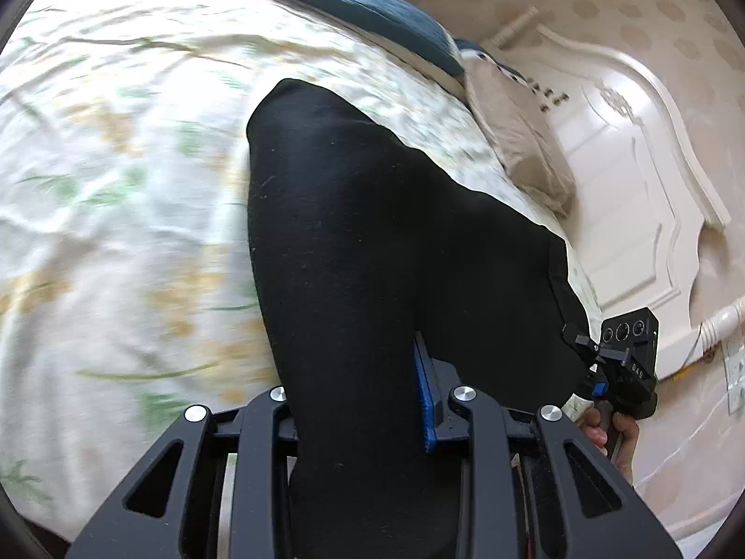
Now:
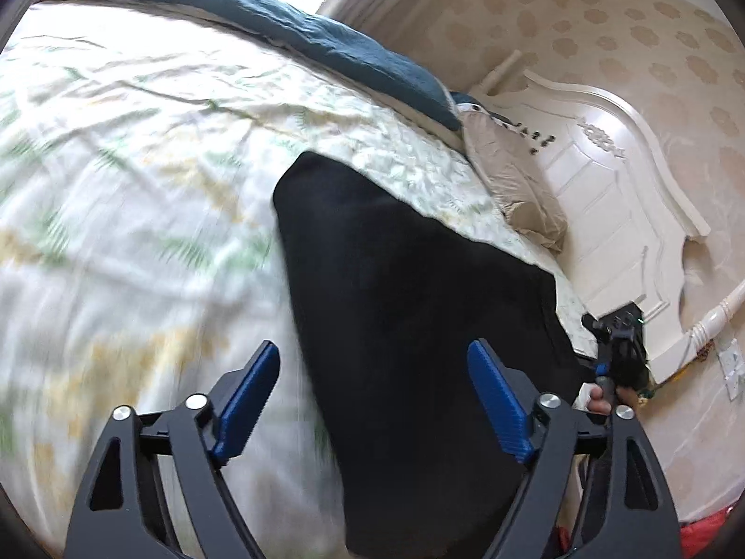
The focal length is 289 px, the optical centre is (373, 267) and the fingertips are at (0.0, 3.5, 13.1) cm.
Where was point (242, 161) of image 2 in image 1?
[156, 90]
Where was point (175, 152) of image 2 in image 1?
[86, 92]
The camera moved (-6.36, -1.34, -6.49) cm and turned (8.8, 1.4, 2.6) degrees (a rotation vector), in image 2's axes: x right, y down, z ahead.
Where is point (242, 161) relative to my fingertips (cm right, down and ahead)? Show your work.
In image 1: (156, 90)
Lens distortion: too large to triangulate
Estimated depth ~ 22.2 cm
Right of the camera ~ -11.4 cm
Down from the camera ~ -9.3 cm
Offset = (right, down, depth) - fingertips = (-11.4, -9.3, 22.2) - (0.0, 3.5, 13.1) = (-11.4, -12.8, 9.1) cm
Between the fingers? no
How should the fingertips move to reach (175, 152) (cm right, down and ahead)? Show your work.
In image 1: (86, 92)
Lens distortion: too large to triangulate
Estimated depth ~ 17.3 cm
Right of the camera ~ -15.5 cm
Down from the camera ~ -9.0 cm
Offset = (right, down, depth) - fingertips = (-15.5, -9.0, 17.3) - (0.0, 3.5, 13.1) = (-15.5, -12.5, 4.2) cm
Between the fingers? no
